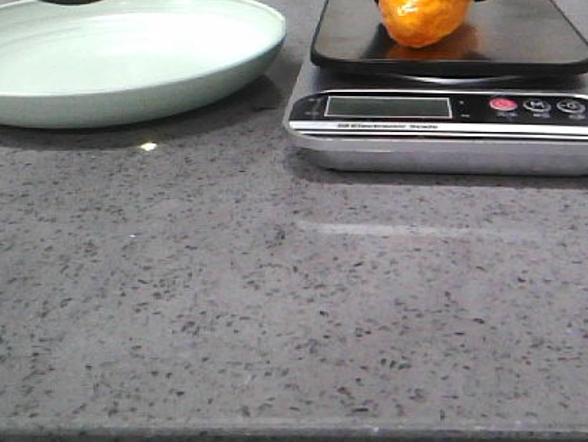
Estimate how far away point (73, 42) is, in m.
0.460
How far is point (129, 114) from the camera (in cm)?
31.3
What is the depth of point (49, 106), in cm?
30.3
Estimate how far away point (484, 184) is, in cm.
28.9
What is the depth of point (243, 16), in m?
0.458
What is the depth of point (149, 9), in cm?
48.0
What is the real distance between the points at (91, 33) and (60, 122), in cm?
17.8
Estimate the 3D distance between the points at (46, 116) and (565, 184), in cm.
22.3
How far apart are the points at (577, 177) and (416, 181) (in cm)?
6.5
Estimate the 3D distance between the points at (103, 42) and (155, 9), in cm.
4.1
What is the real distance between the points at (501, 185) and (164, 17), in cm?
28.8
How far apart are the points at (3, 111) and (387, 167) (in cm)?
16.9
